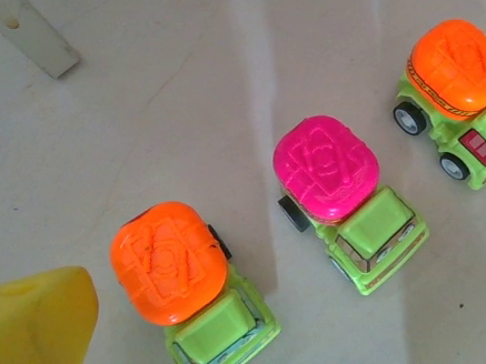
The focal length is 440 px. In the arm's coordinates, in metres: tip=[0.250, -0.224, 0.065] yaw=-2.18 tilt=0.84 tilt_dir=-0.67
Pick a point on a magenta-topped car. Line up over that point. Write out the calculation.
Magenta-topped car: pixel (340, 199)
Where the gripper would land: (302, 293)
Gap right in the picture ≈ 0.009 m
Gap up in the picture ≈ 0.023 m
Picture right, in the arm's axes = (cos(yaw), sin(yaw)) = (cos(-2.18), sin(-2.18)) = (-0.572, -0.820)
Picture up, in the arm's axes = (-sin(yaw), cos(yaw)) = (0.820, -0.572)
Move = gap right · picture right + gap up · picture up = 0.009 · (-0.572, -0.820) + 0.023 · (0.820, -0.572) = (0.014, -0.021) m
Target = tip + move = (0.250, -0.224) + (0.014, -0.021) = (0.264, -0.245) m
Distance to move = √(0.014² + (-0.021)²) = 0.025 m
Lined up before the move (within 0.02 m)? 0.025 ≥ 0.02, so no
